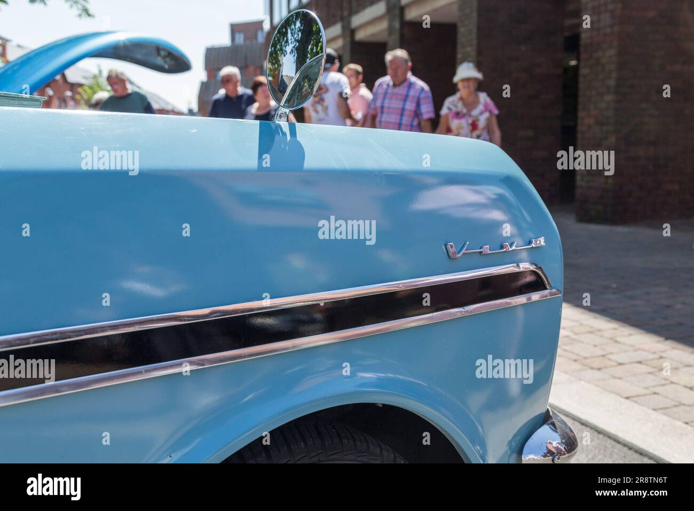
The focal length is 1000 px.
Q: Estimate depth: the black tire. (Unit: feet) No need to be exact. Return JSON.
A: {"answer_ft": 5}
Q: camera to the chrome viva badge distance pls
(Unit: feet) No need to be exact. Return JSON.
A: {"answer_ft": 6}
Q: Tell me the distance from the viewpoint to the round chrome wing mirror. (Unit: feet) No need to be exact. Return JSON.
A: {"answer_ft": 6}
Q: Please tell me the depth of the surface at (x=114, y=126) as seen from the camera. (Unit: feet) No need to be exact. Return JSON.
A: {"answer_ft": 5}
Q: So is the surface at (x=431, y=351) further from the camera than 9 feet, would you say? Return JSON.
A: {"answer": false}
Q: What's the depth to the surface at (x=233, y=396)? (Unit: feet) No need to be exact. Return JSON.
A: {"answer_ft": 5}
